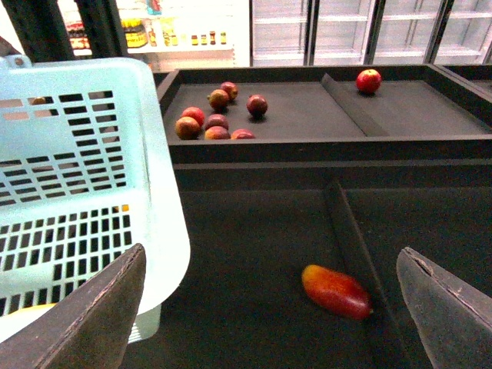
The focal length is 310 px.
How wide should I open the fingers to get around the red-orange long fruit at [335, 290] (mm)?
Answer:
Roughly 64 mm.
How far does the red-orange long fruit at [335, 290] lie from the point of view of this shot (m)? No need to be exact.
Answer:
It's roughly 0.48 m from the lens.
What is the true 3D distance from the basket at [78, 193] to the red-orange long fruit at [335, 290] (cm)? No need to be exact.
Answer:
Best guess: 41 cm.
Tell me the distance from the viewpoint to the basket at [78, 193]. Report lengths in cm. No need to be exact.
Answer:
That's 43 cm.
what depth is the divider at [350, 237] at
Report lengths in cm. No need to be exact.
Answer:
I'd say 58 cm.
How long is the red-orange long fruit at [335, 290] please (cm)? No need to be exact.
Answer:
It comes to about 11 cm.
